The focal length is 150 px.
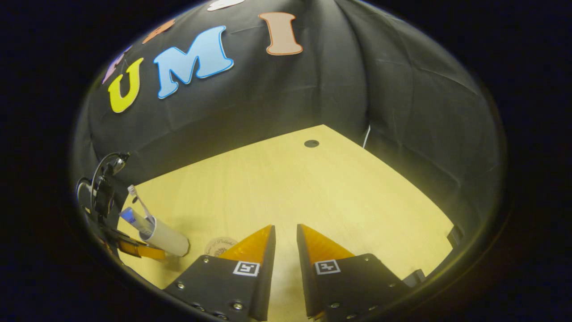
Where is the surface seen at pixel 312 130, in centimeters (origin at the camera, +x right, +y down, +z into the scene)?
(13.4, -22.4, 61.2)

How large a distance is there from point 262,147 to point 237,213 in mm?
337

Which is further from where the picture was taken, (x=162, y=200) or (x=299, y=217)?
(x=162, y=200)

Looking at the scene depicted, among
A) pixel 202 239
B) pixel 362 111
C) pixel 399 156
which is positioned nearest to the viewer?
pixel 202 239

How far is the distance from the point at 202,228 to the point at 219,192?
0.455ft

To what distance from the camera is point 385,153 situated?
0.55 metres

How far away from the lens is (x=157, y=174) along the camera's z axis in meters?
0.56

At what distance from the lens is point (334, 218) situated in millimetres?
255

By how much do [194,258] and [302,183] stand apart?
32.3 cm

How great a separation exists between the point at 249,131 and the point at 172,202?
43.6cm

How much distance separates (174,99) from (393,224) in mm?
788

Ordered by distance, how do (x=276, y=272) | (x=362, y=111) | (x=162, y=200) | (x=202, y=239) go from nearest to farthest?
(x=276, y=272) < (x=202, y=239) < (x=162, y=200) < (x=362, y=111)

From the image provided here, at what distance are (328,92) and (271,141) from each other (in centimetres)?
35.9

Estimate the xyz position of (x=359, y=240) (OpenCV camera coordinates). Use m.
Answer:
(0.130, 0.125, 0.201)

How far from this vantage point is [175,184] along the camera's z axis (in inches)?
18.56

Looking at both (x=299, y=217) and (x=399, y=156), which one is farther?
(x=399, y=156)

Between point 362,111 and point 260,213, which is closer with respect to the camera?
point 260,213

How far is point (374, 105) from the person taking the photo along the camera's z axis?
50.3cm

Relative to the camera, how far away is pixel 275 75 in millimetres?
436

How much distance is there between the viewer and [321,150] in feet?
1.53

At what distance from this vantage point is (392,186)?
0.27 meters

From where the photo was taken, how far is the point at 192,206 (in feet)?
1.19

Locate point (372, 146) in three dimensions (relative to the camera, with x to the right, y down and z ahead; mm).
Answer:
(461, -167, 644)
